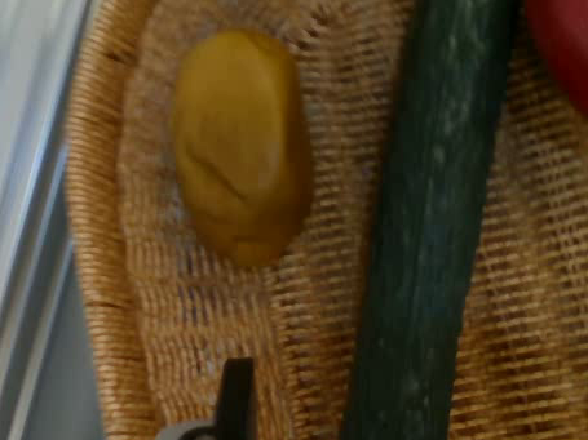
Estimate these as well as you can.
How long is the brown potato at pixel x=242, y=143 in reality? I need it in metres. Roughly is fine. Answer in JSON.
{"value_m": 0.09}
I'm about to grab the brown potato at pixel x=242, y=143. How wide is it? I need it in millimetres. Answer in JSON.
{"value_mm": 51}
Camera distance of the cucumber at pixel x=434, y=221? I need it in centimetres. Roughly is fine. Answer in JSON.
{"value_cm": 27}
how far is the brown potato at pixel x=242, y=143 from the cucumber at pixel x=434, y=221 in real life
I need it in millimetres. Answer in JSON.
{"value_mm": 75}
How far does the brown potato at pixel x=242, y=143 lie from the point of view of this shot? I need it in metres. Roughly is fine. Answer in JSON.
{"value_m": 0.29}
